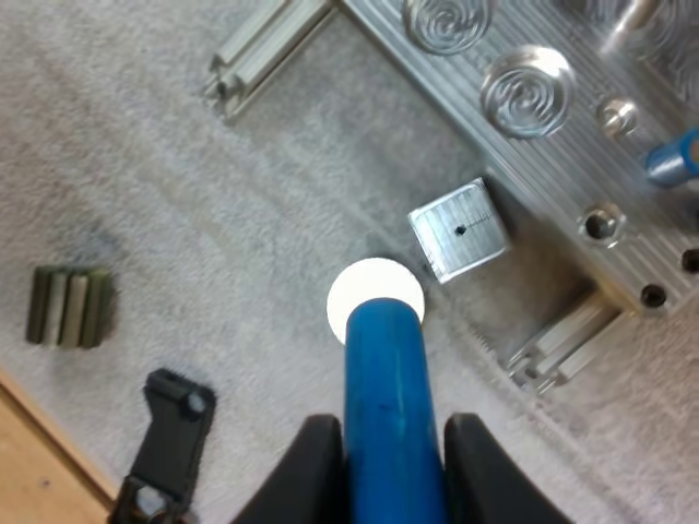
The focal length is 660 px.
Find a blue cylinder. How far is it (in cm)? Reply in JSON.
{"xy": [394, 464], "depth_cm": 10.0}
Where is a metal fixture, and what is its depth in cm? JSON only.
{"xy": [460, 229], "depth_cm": 33.1}
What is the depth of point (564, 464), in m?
0.356
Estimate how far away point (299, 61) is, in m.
0.370
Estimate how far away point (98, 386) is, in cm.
39.7
